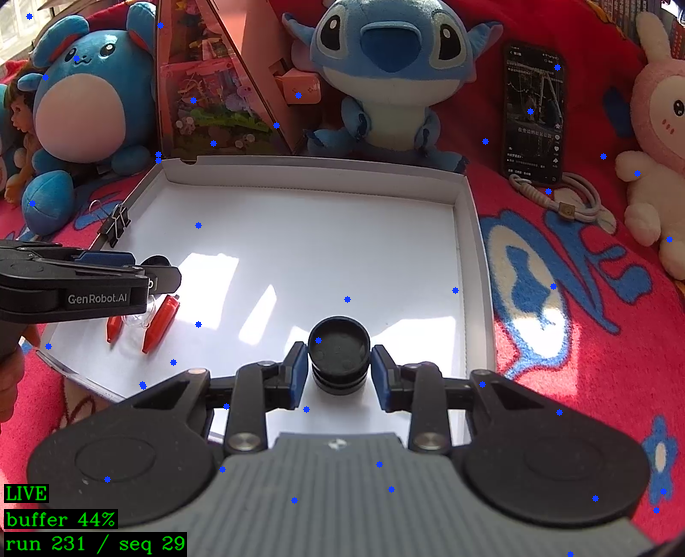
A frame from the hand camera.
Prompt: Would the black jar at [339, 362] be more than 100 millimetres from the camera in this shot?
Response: yes

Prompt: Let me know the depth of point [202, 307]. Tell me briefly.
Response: Its depth is about 213 millimetres.

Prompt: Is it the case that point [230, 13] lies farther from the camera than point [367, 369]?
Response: yes

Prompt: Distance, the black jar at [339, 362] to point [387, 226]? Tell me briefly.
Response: About 129 millimetres.

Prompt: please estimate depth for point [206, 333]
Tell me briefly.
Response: 201 millimetres, roughly.

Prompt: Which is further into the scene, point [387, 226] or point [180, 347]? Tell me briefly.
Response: It would be point [387, 226].

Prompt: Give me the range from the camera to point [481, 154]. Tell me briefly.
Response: I'd estimate 322 millimetres.

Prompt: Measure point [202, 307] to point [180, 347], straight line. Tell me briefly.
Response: The distance is about 33 millimetres.

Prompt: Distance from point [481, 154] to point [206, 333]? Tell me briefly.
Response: That's roughly 332 millimetres.

